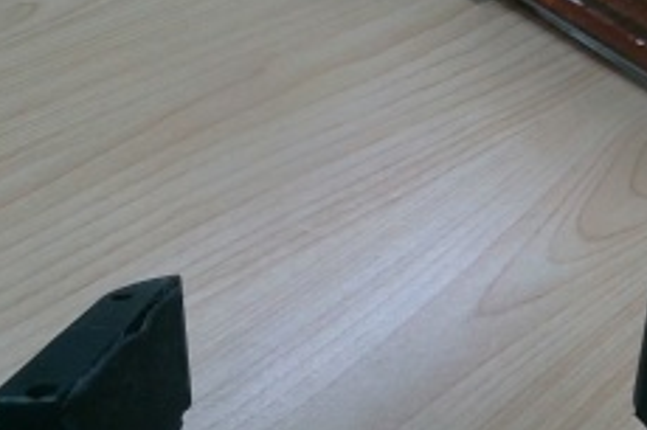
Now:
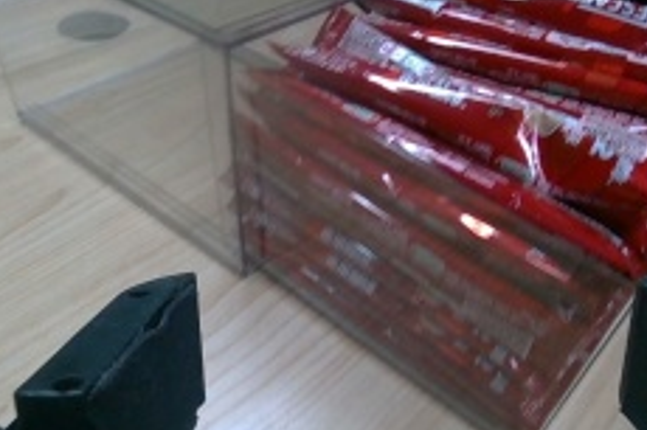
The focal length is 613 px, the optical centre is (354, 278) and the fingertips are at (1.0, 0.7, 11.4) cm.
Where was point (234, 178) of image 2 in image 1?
out of view
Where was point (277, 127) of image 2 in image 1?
out of view
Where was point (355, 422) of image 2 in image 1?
[603, 123]
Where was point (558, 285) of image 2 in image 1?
out of view
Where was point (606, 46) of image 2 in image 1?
out of view
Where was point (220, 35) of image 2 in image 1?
out of view
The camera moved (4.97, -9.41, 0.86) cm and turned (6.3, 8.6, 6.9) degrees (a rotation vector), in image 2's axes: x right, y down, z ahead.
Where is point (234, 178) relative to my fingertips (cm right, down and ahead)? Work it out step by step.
Match in image 1: out of view, so can't triangulate
Depth by eye ~ 23.6 cm
Right of the camera = (x - centre x) * depth / focal length = (234 - 354) * 23.6 / 613 = -4.6 cm
Down from the camera = (y - centre y) * depth / focal length = (178 - 278) * 23.6 / 613 = -3.8 cm
From the fingertips = (right, down, depth) - fingertips = (-4.6, -3.8, 23.6) - (1.0, 0.7, 11.4) = (-5.6, -4.5, 12.2) cm
If I closed now, would that point be between the fingertips? no
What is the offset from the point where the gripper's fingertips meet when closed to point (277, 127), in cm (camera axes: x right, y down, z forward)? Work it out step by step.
Match in image 1: out of view, so can't triangulate
Depth by eye ~ 21.9 cm
Right of the camera = (x - centre x) * depth / focal length = (277 - 354) * 21.9 / 613 = -2.8 cm
Down from the camera = (y - centre y) * depth / focal length = (127 - 278) * 21.9 / 613 = -5.4 cm
From the fingertips = (right, down, depth) - fingertips = (-2.8, -5.4, 21.9) - (1.0, 0.7, 11.4) = (-3.8, -6.1, 10.5) cm
If I closed now, would that point be between the fingertips? no
